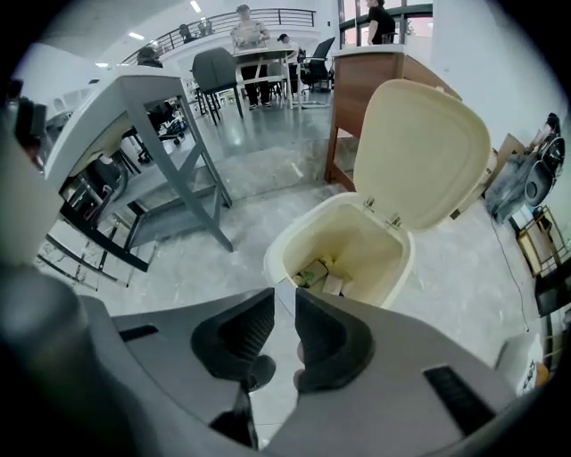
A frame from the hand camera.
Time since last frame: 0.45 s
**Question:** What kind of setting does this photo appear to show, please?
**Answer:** It shows an indoor workspace with desks, chairs and a shiny, pale floor.

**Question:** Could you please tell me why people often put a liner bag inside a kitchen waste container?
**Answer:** A liner keeps the container clean and makes the waste easier to remove.

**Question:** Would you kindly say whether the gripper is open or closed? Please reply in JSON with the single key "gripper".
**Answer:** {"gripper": "open"}

**Question:** Give me the range from the camera to the surface at (227, 178). Report lengths in millimeters. Leave out the unit.
**Answer:** 759

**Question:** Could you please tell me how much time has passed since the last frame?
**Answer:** 0.45 s have passed since the last frame.

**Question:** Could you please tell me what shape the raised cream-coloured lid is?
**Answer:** It is roughly rectangular with rounded corners.

**Question:** Need depth of the trash bin at (284, 253) from the camera. Report lengths in millimeters. Leave out the unit.
**Answer:** 237

**Question:** please estimate depth for the surface at (350, 224)
Report lengths in millimeters. Leave out the unit.
**Answer:** 329

